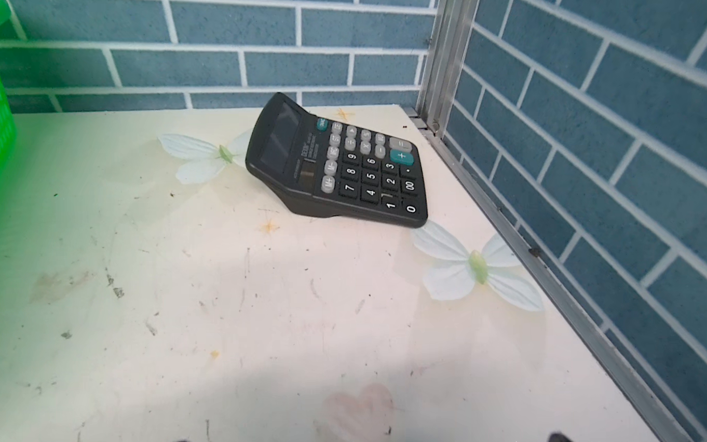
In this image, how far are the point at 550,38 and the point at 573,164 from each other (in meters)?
0.111

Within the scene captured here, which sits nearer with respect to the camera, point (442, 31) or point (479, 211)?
point (479, 211)

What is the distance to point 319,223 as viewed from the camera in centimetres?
27.6

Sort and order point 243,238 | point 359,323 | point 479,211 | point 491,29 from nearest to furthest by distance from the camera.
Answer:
point 359,323 → point 243,238 → point 479,211 → point 491,29

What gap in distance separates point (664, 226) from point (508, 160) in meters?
0.167

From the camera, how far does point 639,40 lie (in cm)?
25.8

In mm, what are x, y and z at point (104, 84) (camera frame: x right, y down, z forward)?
(-253, -128, 377)

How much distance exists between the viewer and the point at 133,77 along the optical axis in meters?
0.379

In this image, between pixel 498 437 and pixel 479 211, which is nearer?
pixel 498 437

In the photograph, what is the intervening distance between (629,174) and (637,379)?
0.148m

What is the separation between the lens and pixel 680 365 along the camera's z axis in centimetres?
23.4

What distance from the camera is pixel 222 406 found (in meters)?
0.170

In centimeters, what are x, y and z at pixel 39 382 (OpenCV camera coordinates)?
(-15.4, 7.4, 17.0)

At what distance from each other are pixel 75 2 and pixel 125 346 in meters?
0.311

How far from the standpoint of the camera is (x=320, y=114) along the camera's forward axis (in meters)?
0.420

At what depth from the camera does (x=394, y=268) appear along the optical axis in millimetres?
251

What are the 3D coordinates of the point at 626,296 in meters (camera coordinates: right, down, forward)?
(0.218, 0.057, 0.269)

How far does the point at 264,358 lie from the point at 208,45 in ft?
1.041

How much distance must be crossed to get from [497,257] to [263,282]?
0.178m

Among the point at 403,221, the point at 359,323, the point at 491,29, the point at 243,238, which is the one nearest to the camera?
the point at 359,323

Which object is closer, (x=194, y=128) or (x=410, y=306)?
(x=410, y=306)

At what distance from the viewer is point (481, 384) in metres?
0.194

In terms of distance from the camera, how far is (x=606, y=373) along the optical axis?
0.213 m
